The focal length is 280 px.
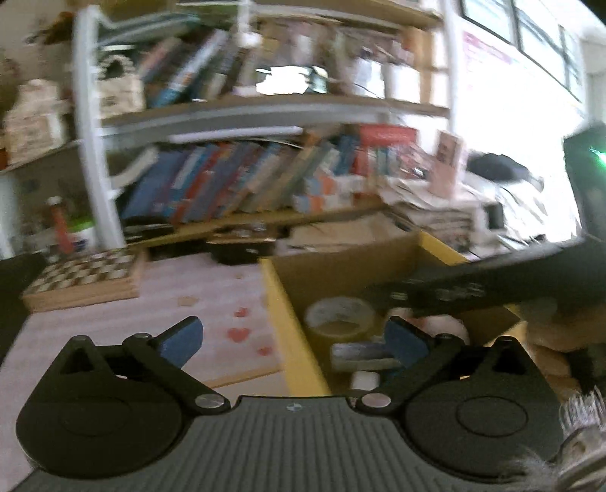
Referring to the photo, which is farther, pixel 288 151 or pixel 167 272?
pixel 288 151

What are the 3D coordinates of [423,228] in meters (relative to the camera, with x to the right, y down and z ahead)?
(0.294, -0.053, 0.587)

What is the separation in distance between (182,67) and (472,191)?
2.535ft

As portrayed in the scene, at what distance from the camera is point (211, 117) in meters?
0.66

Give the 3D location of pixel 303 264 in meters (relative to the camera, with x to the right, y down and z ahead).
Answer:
(0.013, 0.016, 0.343)

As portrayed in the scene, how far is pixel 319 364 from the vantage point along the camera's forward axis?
322 millimetres

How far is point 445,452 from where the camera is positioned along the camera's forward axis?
0.04 meters

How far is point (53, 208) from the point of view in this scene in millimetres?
471

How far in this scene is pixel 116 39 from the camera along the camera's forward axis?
0.37m

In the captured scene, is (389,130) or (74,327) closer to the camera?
(74,327)

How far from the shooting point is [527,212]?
1007 mm

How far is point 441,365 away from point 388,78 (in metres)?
0.71

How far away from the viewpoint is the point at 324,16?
543 millimetres

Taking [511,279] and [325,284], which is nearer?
[511,279]

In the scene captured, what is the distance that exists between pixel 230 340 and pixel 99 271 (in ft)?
1.03

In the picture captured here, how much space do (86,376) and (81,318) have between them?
0.47 m

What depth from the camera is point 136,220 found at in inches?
23.78

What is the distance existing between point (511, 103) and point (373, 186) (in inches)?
49.69

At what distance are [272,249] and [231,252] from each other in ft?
0.26

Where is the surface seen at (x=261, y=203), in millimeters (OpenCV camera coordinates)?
(-79, -122, 711)

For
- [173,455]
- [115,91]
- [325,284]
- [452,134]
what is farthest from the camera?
[452,134]

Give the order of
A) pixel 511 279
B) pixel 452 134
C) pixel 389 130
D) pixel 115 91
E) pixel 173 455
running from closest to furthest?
1. pixel 173 455
2. pixel 511 279
3. pixel 115 91
4. pixel 452 134
5. pixel 389 130

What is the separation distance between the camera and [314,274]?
352 mm
